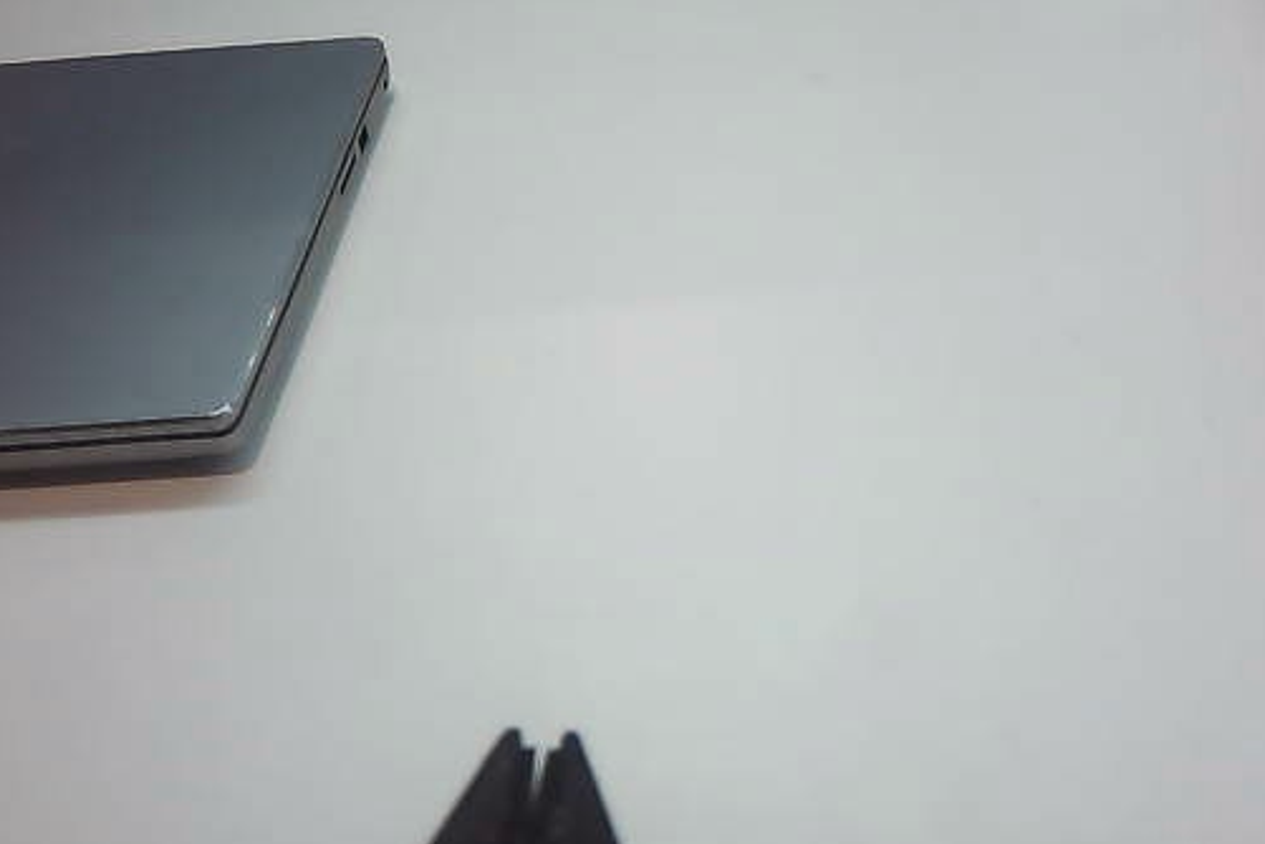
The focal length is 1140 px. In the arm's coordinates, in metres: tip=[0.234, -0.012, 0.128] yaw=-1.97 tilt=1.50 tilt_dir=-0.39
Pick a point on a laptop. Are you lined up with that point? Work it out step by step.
Laptop: at (84, 246)
Going straight down, the gripper lands: below the picture
Error right in the picture: about -0.176 m
Error up in the picture: about 0.243 m
Picture right, in the arm's axes = (cos(yaw), sin(yaw)) = (cos(-1.97), sin(-1.97)) = (-0.389, -0.921)
Picture up, in the arm's axes = (-sin(yaw), cos(yaw)) = (0.921, -0.389)
Move = error right * picture right + error up * picture up = -0.176 * (-0.389, -0.921) + 0.243 * (0.921, -0.389) = (0.292, 0.068) m
Goal = tip + move = (0.234, -0.012) + (0.292, 0.068) = (0.526, 0.056) m
Distance to move = sqrt(0.292^2 + 0.068^2) = 0.300 m
Lined up (within 0.02 m)? 0.300 >= 0.02, so no
